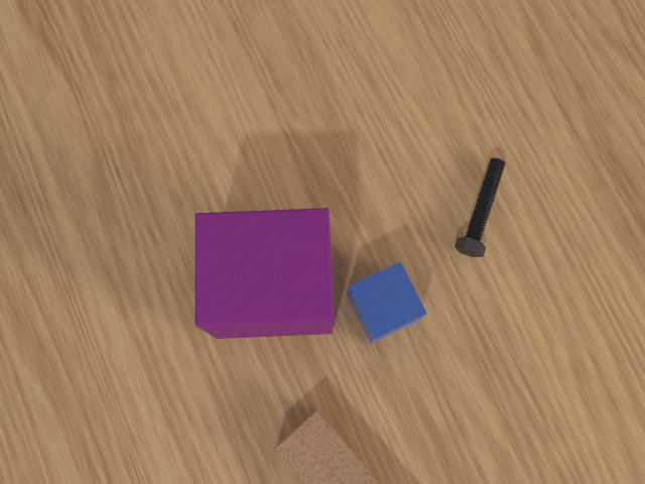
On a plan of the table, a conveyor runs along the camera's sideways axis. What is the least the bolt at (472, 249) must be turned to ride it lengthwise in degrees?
70
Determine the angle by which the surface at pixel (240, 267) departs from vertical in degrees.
90
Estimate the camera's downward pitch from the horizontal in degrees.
77
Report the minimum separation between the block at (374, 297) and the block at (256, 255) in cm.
1.0
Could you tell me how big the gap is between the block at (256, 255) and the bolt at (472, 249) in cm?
7.5
